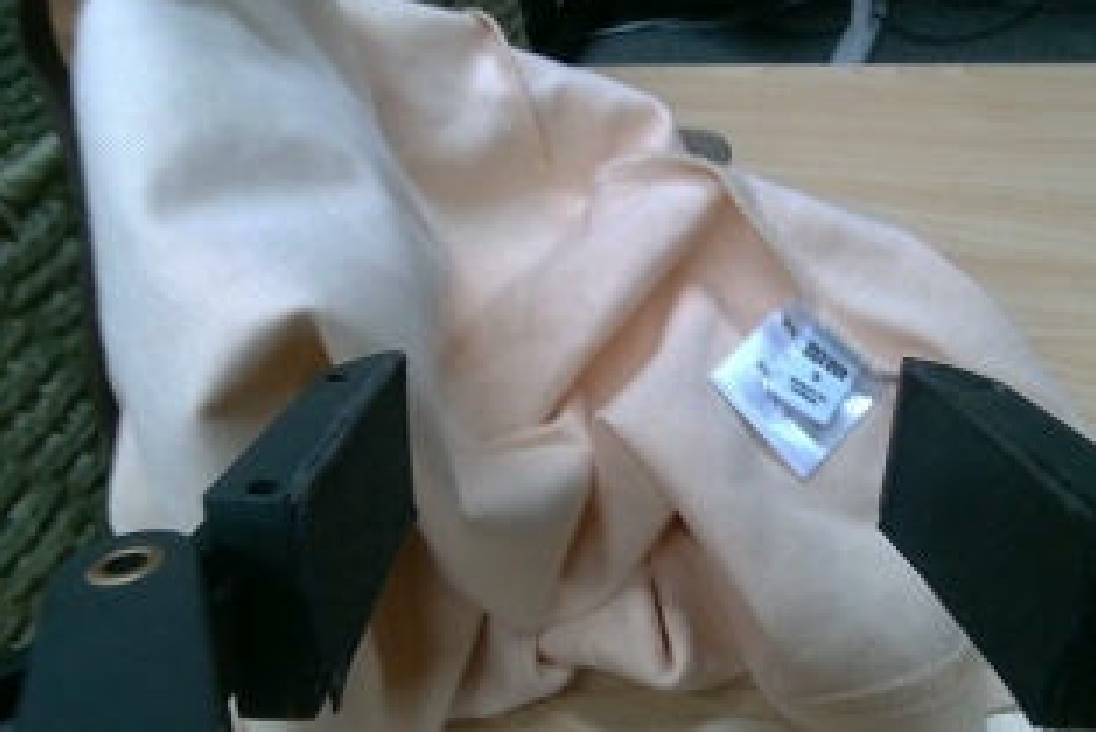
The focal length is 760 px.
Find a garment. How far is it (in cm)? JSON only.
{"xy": [376, 187], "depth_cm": 14.1}
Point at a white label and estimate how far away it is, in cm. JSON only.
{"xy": [796, 383], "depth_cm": 17.1}
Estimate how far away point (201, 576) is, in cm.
6.3
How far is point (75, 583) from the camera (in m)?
0.060
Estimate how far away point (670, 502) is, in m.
0.167
